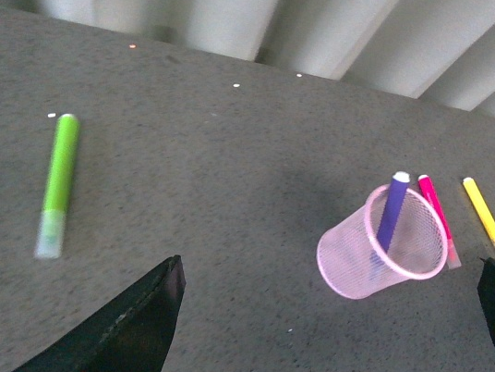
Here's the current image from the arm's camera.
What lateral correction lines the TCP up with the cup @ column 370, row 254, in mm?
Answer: Right: 55 mm.
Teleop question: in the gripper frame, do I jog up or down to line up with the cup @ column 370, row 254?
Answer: Down.
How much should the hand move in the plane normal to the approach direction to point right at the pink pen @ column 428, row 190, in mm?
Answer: Right: 176 mm, down: 178 mm.
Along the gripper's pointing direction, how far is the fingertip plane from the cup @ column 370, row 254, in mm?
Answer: 165 mm.
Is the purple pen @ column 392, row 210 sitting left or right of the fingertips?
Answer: Right.
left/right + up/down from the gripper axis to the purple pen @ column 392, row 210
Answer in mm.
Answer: Right: 81 mm, down: 113 mm.
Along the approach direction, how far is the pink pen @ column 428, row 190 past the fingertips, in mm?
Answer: 364 mm.
